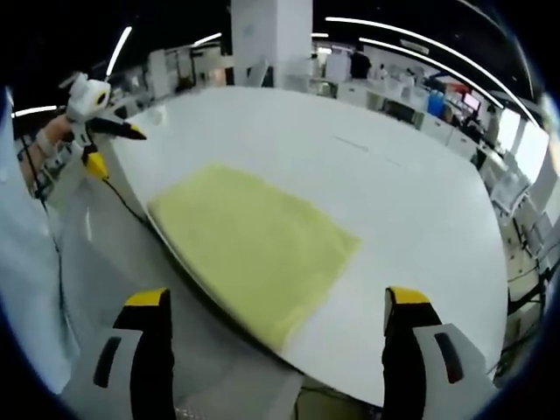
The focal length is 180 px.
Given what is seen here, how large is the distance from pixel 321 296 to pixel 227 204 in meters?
0.232

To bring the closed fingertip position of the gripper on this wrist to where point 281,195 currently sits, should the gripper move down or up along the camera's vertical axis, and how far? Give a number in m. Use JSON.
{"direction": "up", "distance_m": 0.085}

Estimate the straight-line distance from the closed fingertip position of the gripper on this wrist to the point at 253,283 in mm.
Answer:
126

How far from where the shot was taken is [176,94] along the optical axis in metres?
4.448

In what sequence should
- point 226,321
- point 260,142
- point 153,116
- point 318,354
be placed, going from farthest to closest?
point 153,116 > point 260,142 > point 226,321 > point 318,354

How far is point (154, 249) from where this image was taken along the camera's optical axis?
0.273 metres

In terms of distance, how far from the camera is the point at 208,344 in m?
0.178

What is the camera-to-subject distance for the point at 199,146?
527 mm

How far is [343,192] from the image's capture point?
1.223ft

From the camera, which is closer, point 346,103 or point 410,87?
point 346,103

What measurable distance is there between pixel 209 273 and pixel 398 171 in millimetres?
529

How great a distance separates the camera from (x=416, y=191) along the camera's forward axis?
0.382 metres

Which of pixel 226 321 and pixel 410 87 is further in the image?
pixel 410 87

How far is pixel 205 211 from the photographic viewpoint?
33.3cm

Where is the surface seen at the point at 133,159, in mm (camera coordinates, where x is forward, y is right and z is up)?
(514, -525, 188)

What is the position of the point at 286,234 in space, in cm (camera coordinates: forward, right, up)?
(29.7, 1.6, -3.8)

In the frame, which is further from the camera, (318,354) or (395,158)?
(395,158)

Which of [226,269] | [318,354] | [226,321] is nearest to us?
[318,354]

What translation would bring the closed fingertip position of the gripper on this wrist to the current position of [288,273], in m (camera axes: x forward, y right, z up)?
(0.118, 0.005, -0.031)

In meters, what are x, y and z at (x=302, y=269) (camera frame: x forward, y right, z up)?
(0.249, 0.036, -0.082)

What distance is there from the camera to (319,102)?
3.028ft

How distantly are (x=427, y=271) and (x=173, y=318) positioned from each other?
0.411 meters

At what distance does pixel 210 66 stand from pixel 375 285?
6141mm

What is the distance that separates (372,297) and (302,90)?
3.332 meters

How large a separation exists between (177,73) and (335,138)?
6.407 meters

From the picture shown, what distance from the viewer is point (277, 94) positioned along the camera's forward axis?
1.078 meters

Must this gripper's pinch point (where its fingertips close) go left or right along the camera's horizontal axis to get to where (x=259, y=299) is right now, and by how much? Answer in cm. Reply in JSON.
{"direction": "left", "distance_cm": 3.4}
